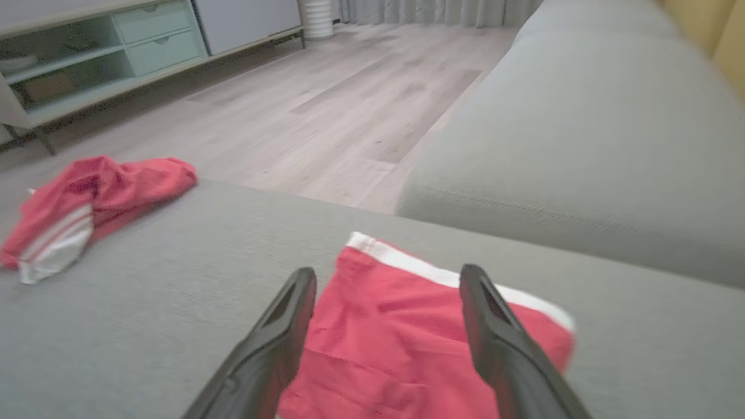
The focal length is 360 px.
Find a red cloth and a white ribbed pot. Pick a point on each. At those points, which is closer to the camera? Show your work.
Red cloth: at (119, 188), depth ≈ 42.5 cm
White ribbed pot: at (318, 5), depth ≈ 290.3 cm
Compare the depths: 42.5 < 290.3
Closer to the camera: red cloth
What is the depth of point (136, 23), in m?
1.717
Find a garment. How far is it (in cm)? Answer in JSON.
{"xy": [386, 393], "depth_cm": 17.7}
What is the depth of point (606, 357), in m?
0.249
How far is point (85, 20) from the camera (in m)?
1.623
